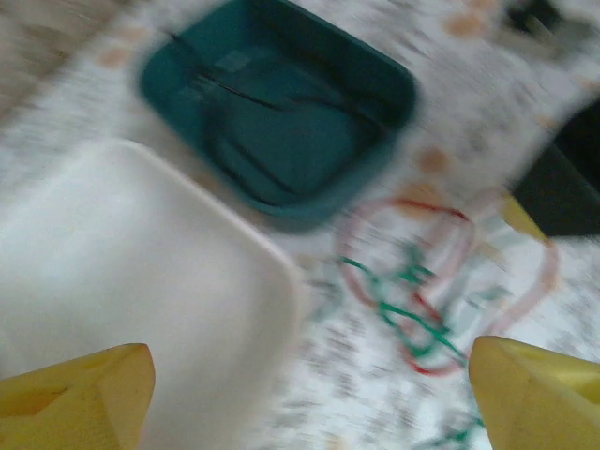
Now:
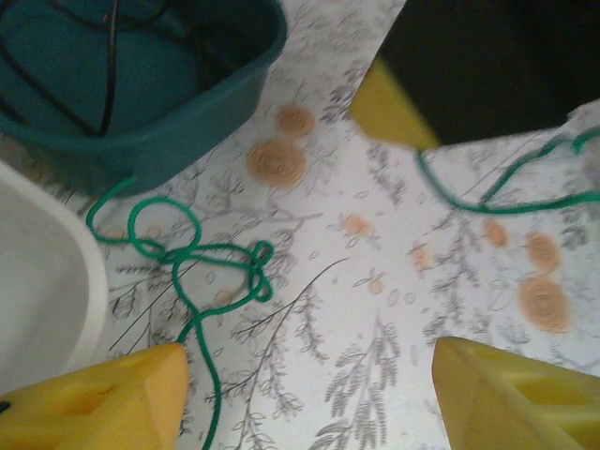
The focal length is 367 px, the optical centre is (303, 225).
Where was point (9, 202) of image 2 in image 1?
[250, 245]
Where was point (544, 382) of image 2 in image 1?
on the gripper
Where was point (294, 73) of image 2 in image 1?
[429, 118]
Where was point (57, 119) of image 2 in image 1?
[262, 179]
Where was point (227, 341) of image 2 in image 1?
[377, 336]
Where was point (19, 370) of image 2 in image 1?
[255, 341]
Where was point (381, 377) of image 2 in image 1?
hidden
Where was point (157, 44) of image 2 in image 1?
[321, 112]
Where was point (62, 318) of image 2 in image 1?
[274, 312]
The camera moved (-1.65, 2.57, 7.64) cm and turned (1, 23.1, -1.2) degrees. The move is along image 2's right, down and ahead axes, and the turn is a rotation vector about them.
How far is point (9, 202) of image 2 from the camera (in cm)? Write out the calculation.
Match in image 1: (250, 245)
Lens distortion: small
Without the rotation = (250, 245) rotated by (-1, -23.1, 1.2) degrees = (79, 252)
Parallax in x = 79 - 9 = 70 px
Pixels from centre = 79 - 303 = -224 px
Depth = (focal length * move right - pixels from centre * move ahead) / parallax = (367 * (-1.65) - (-224) * 7.64) / 70 = (-605.55 - (-1711.36)) / 70 = 1105.81 / 70 = 15.8 cm
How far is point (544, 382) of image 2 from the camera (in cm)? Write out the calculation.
Match in image 1: it moves with the camera, so can't triangulate
Depth by eye ~ 7.1 cm
